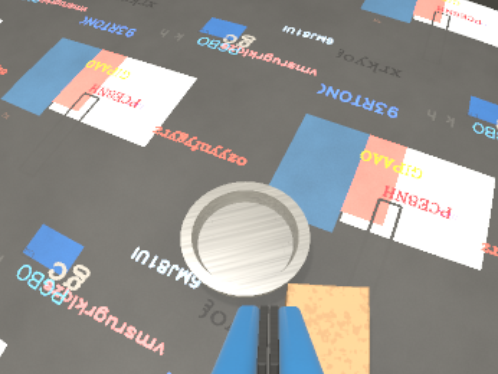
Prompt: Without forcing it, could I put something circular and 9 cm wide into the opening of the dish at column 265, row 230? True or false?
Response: False

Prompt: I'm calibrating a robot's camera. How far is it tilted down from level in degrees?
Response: 56

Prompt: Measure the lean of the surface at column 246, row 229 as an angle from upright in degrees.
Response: 90

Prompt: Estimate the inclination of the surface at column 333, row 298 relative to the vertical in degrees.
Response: 90

